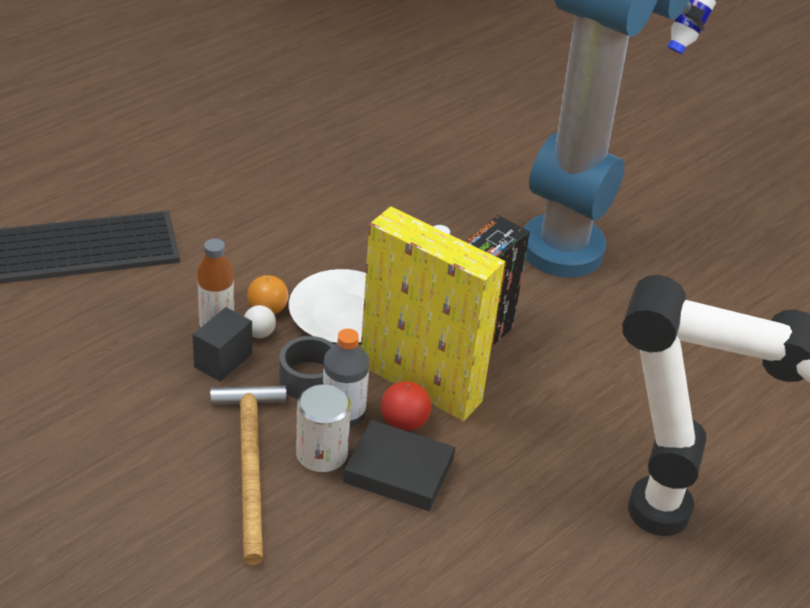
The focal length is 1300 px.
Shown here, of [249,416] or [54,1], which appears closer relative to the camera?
[249,416]

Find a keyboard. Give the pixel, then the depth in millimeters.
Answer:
[86,246], 2151 millimeters

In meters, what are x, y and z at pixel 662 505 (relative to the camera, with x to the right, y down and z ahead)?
(0.355, 0.277, 1.786)

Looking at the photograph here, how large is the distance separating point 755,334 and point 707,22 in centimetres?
143.3

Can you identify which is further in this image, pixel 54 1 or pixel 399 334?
pixel 54 1

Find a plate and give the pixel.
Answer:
(329, 303)

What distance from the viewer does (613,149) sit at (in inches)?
98.82

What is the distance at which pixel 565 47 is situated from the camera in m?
2.79

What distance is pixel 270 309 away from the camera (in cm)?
205.2

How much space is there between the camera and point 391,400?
1.88 m

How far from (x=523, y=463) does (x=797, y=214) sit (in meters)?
0.85

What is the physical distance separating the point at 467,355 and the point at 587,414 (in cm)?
23.8

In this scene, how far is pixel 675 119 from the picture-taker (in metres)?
2.61

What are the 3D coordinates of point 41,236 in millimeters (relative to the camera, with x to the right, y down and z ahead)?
(-608, -113, 2167)

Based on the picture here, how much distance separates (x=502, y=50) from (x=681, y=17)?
1.769 feet

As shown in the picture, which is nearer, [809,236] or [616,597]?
[616,597]

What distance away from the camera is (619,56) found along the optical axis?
195.2cm

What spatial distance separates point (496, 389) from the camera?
2.00 metres

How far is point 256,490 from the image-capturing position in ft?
5.85
